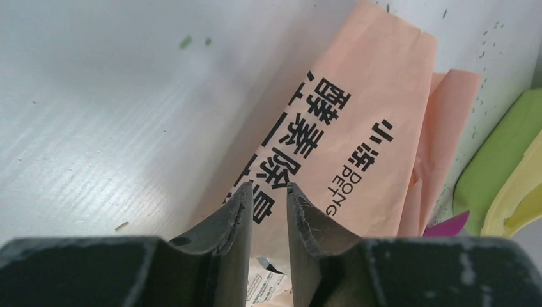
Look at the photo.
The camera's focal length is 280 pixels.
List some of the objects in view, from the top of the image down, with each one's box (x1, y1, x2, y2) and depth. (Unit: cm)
pink paper bag: [230, 1, 437, 274]; 17.0 cm
green plastic object: [453, 89, 542, 235]; 54.9 cm
yellow plastic object: [481, 132, 542, 238]; 50.6 cm
purple plastic object: [423, 211, 470, 237]; 56.0 cm

